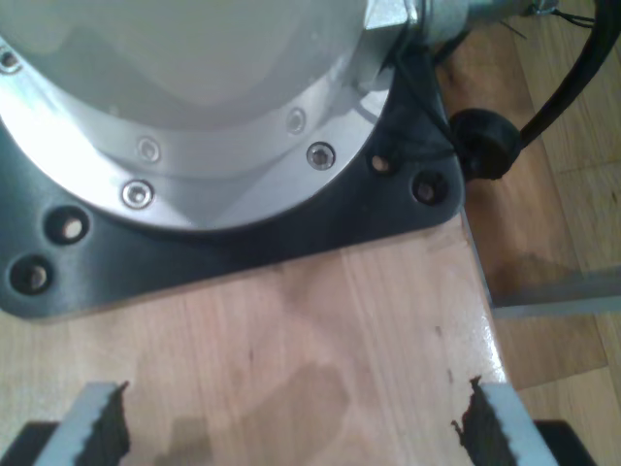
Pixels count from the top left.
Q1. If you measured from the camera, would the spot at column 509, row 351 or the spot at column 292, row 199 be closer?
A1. the spot at column 292, row 199

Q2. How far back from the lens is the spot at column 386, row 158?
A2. 0.192 metres

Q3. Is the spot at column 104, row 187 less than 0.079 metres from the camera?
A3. no

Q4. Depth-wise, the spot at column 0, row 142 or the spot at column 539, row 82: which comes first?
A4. the spot at column 0, row 142

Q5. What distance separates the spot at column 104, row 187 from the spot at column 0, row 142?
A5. 0.037 metres

